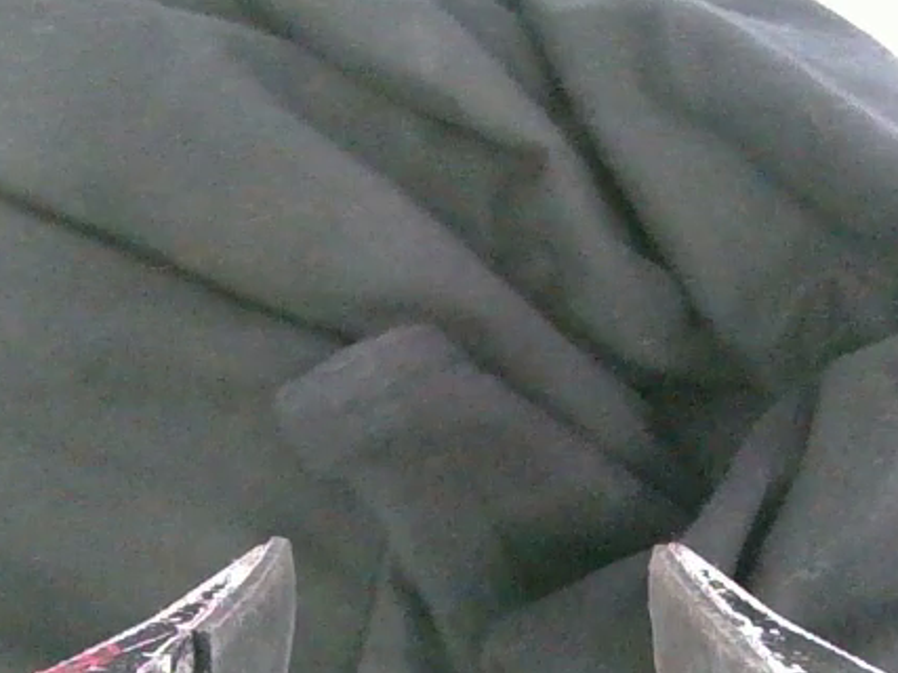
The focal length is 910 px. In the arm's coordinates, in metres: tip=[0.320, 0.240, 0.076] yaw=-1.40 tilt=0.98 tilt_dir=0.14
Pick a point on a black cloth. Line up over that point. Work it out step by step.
Black cloth: at (446, 253)
Where the gripper would land: (465, 560)
Error right in the picture ~ -0.005 m
Error up in the picture ~ 0.060 m
Picture right, in the arm's axes = (cos(yaw), sin(yaw)) = (cos(-1.40), sin(-1.40)) = (0.170, -0.985)
Picture up, in the arm's axes = (-sin(yaw), cos(yaw)) = (0.985, 0.170)
Move = error right * picture right + error up * picture up = -0.005 * (0.170, -0.985) + 0.060 * (0.985, 0.170) = (0.058, 0.015) m
Target = tip + move = (0.320, 0.240) + (0.058, 0.015) = (0.378, 0.255) m
Distance to move = sqrt(0.058**2 + 0.015**2) = 0.060 m
Already lined up (within 0.02 m)? 0.060 >= 0.02, so no
